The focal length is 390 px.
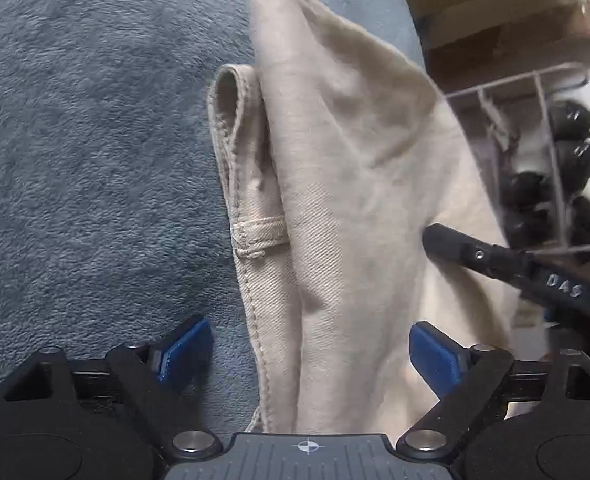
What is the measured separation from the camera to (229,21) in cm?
16.2

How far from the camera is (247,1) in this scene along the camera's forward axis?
0.169 metres

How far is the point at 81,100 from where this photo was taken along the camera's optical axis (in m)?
0.117

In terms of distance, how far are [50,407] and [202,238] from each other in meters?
0.091

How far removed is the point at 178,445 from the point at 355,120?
0.170 m

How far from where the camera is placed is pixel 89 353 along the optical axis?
4.50 inches

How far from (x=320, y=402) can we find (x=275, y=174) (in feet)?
0.297

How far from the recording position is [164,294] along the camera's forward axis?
13.5 cm

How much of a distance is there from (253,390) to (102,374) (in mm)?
79

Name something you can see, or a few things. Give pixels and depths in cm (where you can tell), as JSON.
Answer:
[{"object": "blue blanket", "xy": [45, 99], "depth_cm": 10.8}, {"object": "beige garment", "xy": [350, 183]}]

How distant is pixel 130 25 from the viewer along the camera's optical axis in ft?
0.423

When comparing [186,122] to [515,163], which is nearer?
[186,122]

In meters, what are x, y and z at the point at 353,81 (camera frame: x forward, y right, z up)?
(0.188, 0.029, 0.080)

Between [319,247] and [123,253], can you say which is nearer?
[123,253]

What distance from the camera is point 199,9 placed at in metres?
0.151

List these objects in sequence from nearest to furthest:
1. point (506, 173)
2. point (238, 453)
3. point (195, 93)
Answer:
point (238, 453) → point (195, 93) → point (506, 173)

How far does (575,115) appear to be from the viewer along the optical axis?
0.719 meters

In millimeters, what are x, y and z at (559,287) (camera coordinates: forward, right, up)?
(197, 157, -28)
